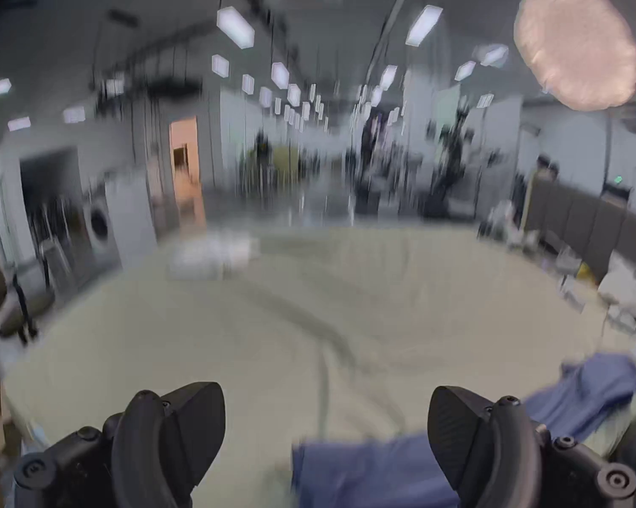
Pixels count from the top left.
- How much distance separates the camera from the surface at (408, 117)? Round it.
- Approximately 515 centimetres
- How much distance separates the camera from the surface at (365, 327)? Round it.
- Approximately 45 centimetres
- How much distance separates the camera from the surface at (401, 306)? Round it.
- Approximately 51 centimetres
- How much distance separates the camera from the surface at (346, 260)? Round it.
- Approximately 75 centimetres
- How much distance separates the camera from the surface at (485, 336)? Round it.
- Approximately 39 centimetres
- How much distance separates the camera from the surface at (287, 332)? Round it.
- Approximately 45 centimetres
